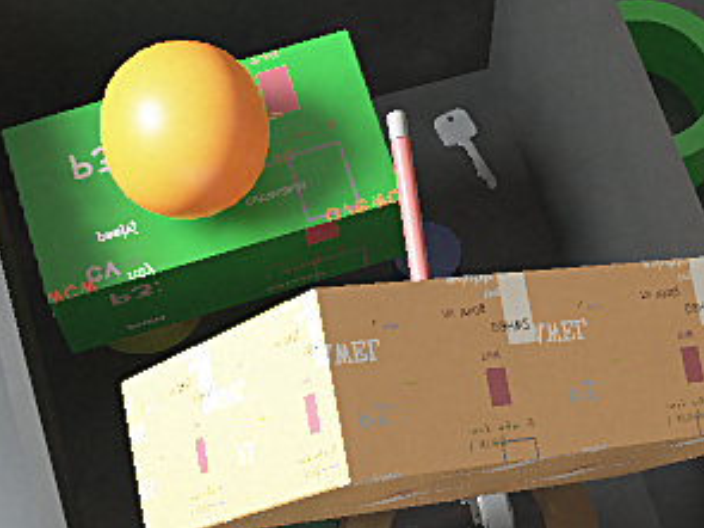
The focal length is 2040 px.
[INFO] lens-to-surface at (359, 151) distance: 0.961 meters
[INFO] the surface at (445, 249) distance to camera: 1.063 meters
[INFO] the surface at (669, 65) or the pen at (409, 194) farther away: the surface at (669, 65)
[INFO] the surface at (676, 297) depth (from camera): 0.724 meters
